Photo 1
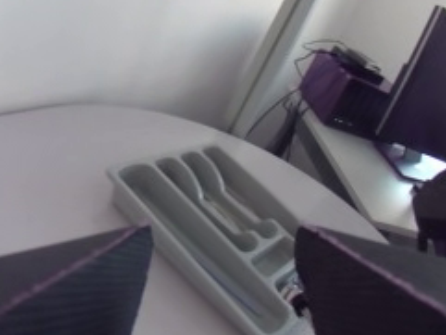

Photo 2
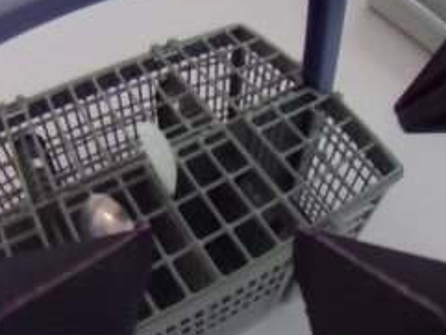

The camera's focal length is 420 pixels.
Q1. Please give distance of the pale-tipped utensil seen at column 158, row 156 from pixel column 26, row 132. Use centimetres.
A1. 8.4

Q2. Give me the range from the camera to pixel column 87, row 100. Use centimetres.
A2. 21.7

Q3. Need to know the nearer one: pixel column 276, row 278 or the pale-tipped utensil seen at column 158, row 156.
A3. pale-tipped utensil seen at column 158, row 156

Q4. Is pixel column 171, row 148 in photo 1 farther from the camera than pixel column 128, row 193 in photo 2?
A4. Yes.

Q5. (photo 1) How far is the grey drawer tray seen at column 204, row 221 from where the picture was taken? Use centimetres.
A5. 64.4

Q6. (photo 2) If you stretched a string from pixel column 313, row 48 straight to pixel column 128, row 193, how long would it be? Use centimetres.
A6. 12.1

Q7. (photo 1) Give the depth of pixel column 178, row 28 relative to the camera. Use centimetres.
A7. 100.7

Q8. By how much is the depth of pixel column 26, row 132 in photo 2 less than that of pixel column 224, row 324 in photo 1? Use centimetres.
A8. 35.3

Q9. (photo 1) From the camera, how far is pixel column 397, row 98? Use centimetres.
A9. 118.5

